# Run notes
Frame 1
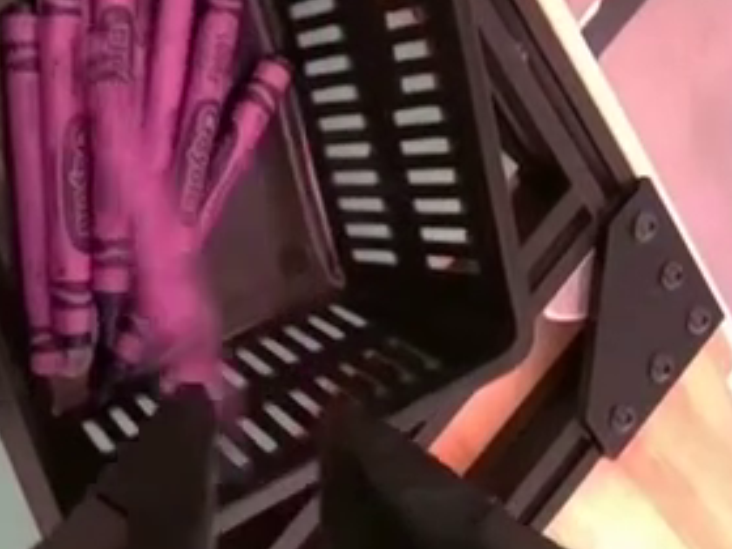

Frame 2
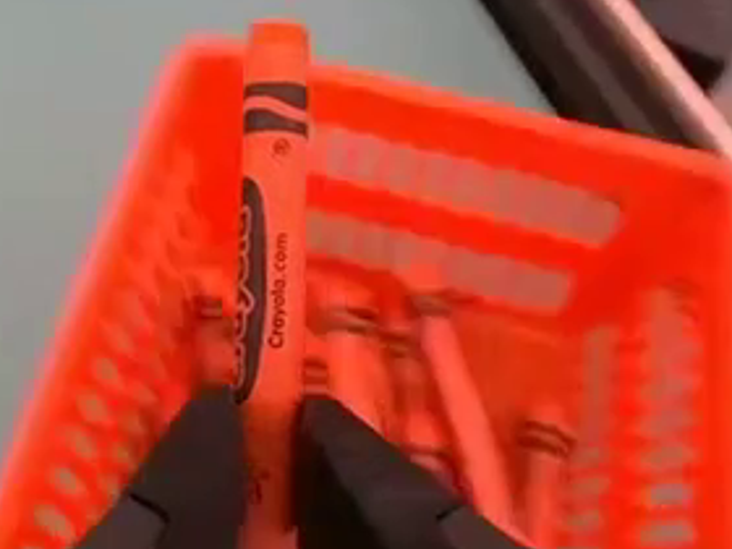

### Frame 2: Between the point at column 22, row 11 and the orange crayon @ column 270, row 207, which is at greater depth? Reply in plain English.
The point at column 22, row 11 is further away.

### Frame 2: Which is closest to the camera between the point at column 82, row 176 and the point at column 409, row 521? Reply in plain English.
It's the point at column 409, row 521.

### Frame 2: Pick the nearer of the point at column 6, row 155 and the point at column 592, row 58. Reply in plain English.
Pretty sure it's the point at column 6, row 155.

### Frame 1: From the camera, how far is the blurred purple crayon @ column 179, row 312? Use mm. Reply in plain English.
Close to 192 mm.

